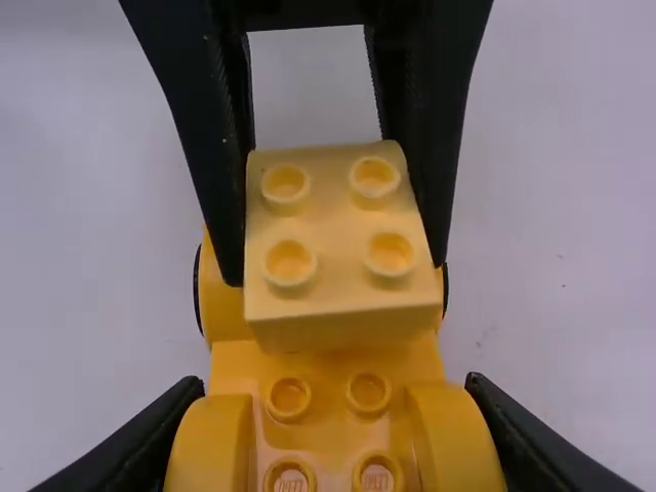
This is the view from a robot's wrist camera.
in-plane offset from the tool axis to the yellow block seen at (340, 274):
right: 0.1 cm and up: 3.9 cm
